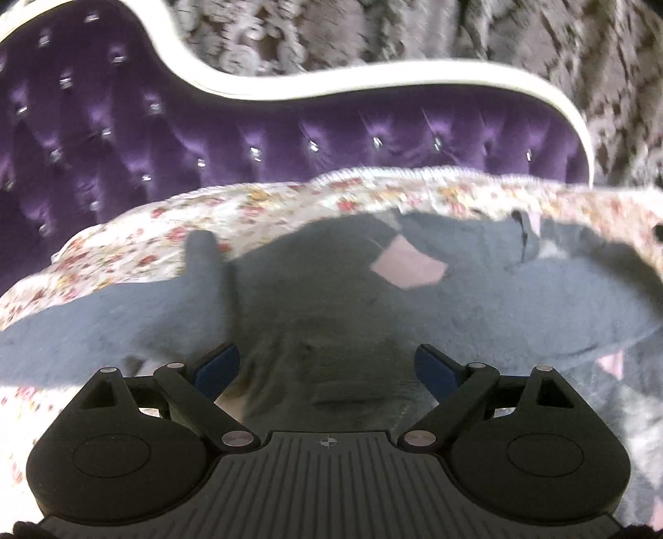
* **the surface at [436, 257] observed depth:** 254 mm
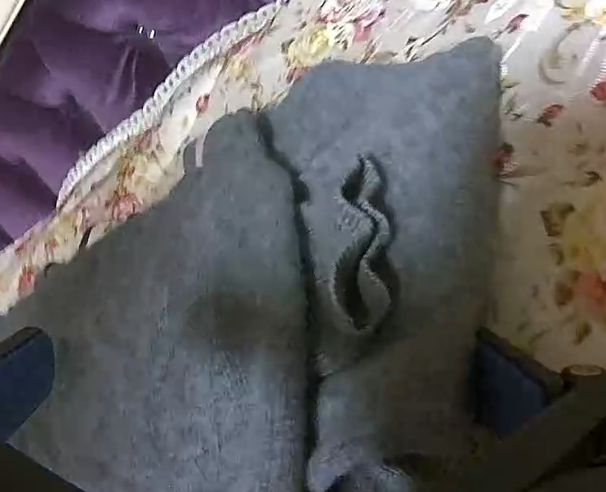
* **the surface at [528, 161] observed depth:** 157 mm
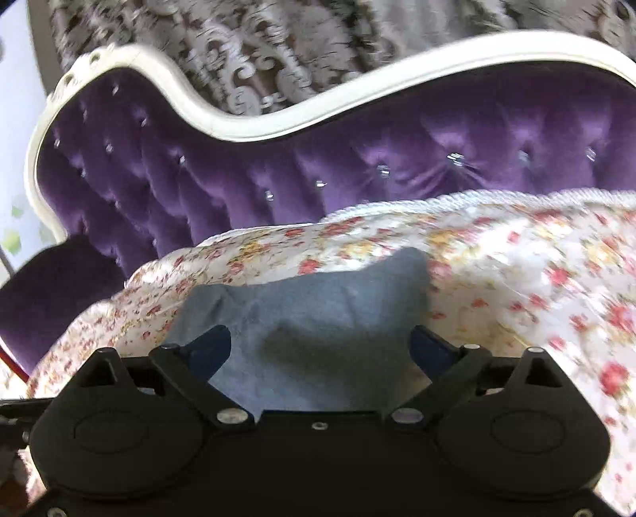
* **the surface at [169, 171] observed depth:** 478 mm
